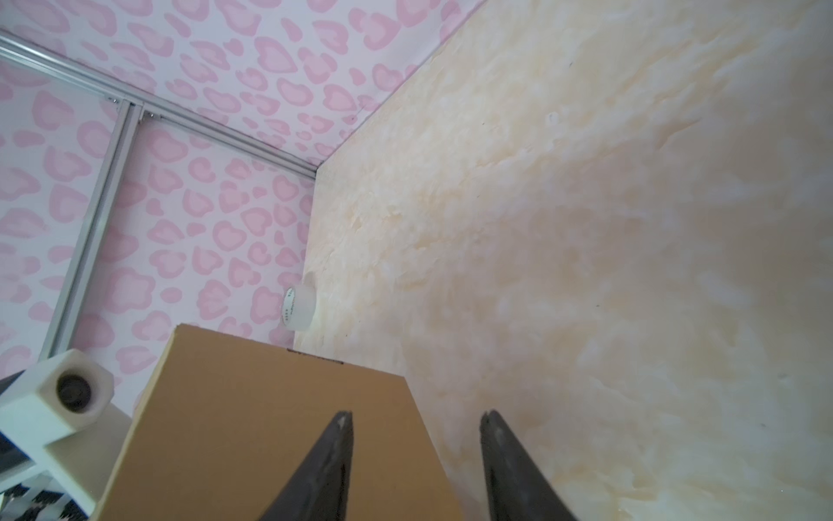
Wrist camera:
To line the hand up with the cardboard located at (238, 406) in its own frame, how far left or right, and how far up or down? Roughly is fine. Left: 8 cm, down: 4 cm
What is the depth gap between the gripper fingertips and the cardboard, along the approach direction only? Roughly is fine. 4 cm
